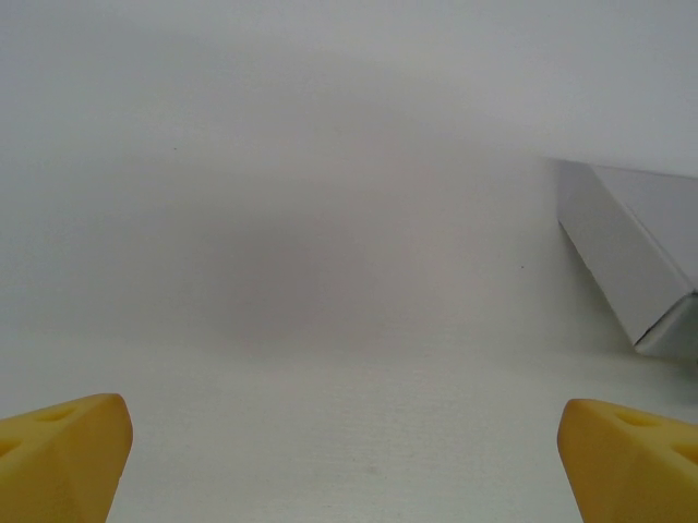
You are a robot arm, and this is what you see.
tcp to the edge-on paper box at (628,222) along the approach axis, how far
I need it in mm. 126 mm
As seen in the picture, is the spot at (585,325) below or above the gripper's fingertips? above
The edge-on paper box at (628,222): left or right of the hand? right
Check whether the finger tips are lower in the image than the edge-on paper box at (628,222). yes
